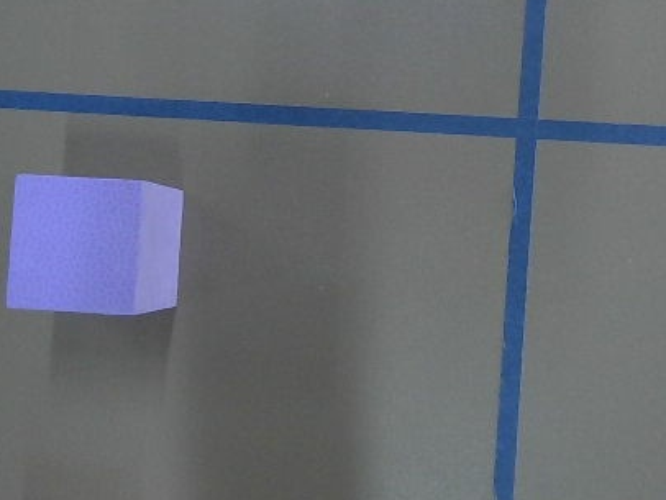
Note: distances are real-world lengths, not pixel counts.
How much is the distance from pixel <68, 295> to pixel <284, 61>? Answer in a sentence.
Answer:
That's roughly 16.0 cm.
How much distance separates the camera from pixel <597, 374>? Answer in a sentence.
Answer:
That's 38.2 cm.
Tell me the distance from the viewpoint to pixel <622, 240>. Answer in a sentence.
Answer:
It's roughly 37.9 cm from the lens.
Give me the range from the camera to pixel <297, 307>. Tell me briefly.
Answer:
Approximately 39.4 cm.
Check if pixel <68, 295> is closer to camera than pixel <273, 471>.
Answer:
Yes.
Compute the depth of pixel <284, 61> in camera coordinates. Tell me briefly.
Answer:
Depth: 39.2 cm.
